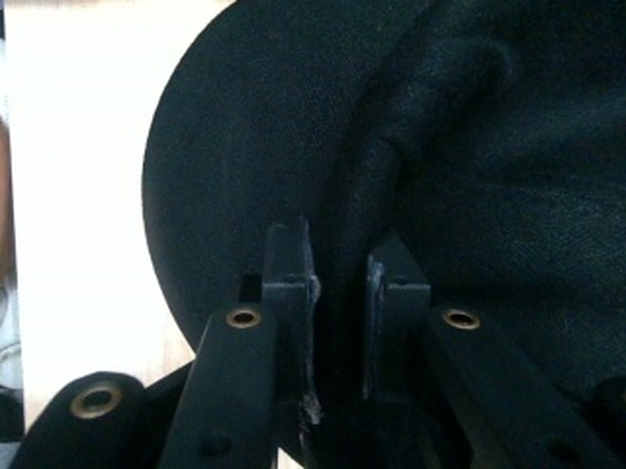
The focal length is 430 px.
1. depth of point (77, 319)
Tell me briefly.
Along the camera's viewing axis, point (77, 319) is 35.4 centimeters out.
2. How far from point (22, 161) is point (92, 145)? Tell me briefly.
The straight-line distance between point (92, 145) and point (22, 161) is 6.1 centimeters.
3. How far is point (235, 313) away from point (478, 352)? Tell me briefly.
The Euclidean distance from point (235, 313) to point (478, 352) measures 4.0 centimeters.
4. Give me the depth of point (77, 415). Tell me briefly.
Looking through the camera, point (77, 415) is about 5.4 centimeters away.
